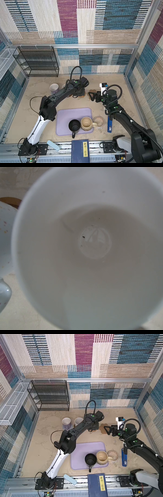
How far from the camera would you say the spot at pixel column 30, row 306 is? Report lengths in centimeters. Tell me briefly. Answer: 18.4 centimetres from the camera.
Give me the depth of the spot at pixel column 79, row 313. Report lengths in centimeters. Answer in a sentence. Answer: Its depth is about 5.7 centimetres.
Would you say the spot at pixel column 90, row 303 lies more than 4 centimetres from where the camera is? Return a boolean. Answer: True
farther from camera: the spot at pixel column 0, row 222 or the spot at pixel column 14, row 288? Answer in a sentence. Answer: The more distant is the spot at pixel column 14, row 288.
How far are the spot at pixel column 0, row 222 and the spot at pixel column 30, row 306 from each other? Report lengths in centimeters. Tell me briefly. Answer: About 15.7 centimetres.
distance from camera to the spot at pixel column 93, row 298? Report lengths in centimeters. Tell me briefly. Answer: Estimated at 6.8 centimetres.
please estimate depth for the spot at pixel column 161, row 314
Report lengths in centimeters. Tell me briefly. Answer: Looks like 15.5 centimetres.
